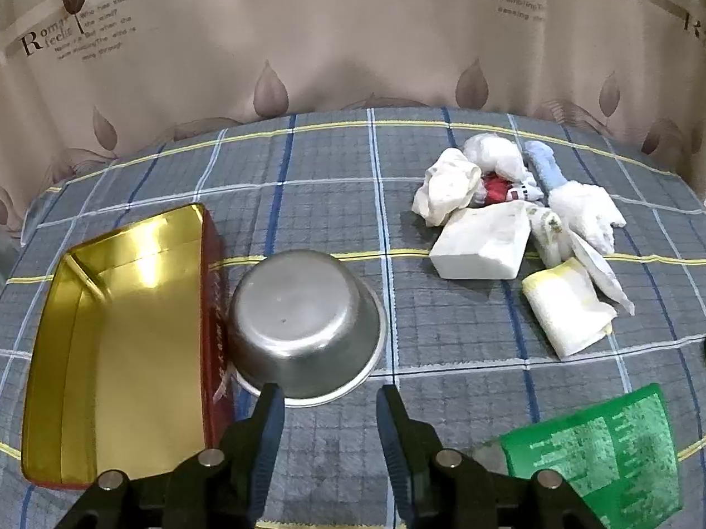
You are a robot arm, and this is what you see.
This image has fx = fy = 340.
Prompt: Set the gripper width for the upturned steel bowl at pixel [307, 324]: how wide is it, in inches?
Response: 4.6 in

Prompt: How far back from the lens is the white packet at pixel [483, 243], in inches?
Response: 9.3 in

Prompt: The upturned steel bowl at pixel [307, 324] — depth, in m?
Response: 0.218 m

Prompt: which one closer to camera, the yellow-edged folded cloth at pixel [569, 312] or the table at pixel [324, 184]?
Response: The yellow-edged folded cloth

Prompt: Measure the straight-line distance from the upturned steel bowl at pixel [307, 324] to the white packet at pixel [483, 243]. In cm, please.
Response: 14.3 cm

